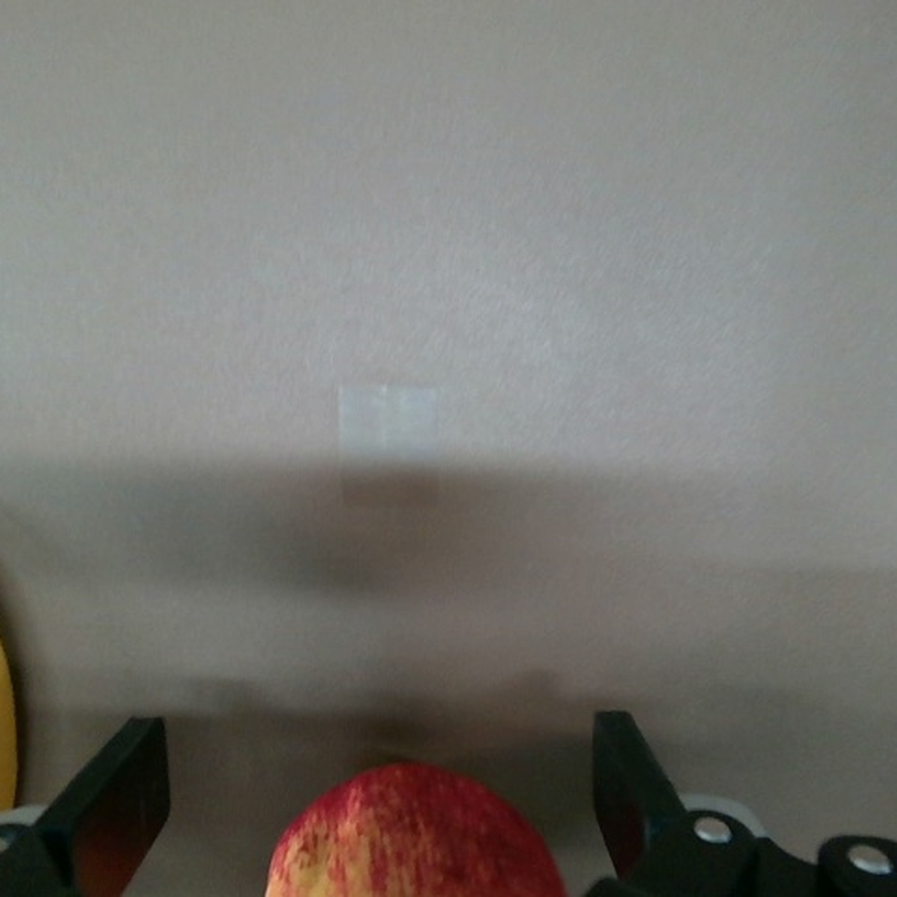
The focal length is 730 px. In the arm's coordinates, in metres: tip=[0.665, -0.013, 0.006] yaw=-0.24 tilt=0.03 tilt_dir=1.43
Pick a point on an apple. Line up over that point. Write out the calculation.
Apple: at (406, 830)
Spot straight below the gripper: (388, 704)
Error right in the picture ≈ 0.005 m
Error up in the picture ≈ -0.013 m
Picture right, in the arm's axes = (cos(yaw), sin(yaw)) = (cos(-0.24), sin(-0.24)) = (0.971, -0.238)
Picture up, in the arm's axes = (-sin(yaw), cos(yaw)) = (0.238, 0.971)
Move = error right · picture right + error up · picture up = 0.005 · (0.971, -0.238) + (-0.013) · (0.238, 0.971) = (0.002, -0.014) m
Goal = tip + move = (0.665, -0.013) + (0.002, -0.014) = (0.667, -0.027) m
Distance to move = √(0.002² + (-0.014)²) = 0.014 m
Already lined up (within 0.02 m)? 0.014 < 0.02, so yes
